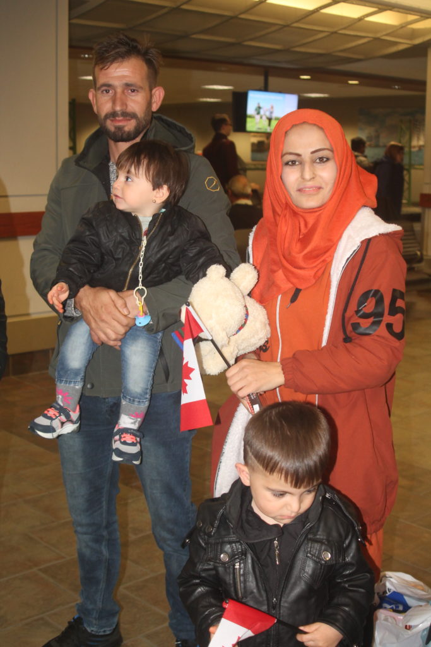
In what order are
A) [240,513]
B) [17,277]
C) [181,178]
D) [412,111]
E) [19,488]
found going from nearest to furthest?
[240,513] → [181,178] → [19,488] → [17,277] → [412,111]

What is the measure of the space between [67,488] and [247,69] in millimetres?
10413

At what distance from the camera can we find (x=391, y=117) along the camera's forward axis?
22.8 metres

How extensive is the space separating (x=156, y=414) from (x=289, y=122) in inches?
37.0

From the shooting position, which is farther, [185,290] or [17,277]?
[17,277]

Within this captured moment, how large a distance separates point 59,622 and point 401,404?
3.32m

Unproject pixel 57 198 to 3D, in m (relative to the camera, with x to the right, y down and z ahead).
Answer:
(-0.50, -0.40, 2.26)

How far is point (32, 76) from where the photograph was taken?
5.65 meters

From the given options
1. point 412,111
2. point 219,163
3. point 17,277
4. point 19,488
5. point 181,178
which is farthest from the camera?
point 412,111

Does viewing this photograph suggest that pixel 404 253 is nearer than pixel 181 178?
No

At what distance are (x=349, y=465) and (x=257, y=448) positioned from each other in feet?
1.06

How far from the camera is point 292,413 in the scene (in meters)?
1.70

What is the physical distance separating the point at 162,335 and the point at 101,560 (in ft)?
2.56

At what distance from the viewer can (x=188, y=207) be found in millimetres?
2205

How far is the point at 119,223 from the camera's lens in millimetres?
2064

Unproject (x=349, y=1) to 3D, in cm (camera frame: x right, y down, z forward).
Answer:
(141, -338, 748)

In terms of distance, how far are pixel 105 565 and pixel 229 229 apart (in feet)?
3.81

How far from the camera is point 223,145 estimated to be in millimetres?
9844

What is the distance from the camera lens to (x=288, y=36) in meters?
9.10

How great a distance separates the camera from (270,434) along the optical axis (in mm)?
1665

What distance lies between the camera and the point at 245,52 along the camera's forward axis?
10234 millimetres

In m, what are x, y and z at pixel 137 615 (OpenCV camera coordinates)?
(-0.30, 1.14, 2.78)
